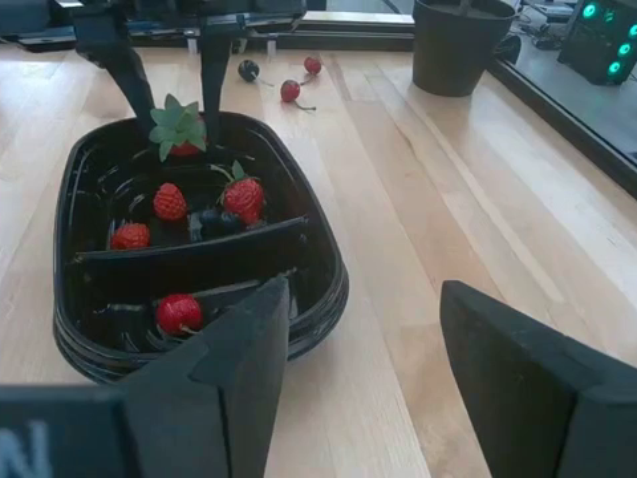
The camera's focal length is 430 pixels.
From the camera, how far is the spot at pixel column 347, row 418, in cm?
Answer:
Roughly 22.6 cm
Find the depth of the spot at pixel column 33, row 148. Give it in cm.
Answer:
Roughly 39.1 cm
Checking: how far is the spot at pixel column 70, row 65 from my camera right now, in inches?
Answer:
Roughly 20.9 in
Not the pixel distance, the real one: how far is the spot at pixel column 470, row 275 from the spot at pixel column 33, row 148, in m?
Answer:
Roughly 0.391 m
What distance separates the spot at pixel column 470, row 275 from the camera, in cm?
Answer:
Roughly 31.6 cm
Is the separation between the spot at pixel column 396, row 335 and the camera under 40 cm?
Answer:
Yep
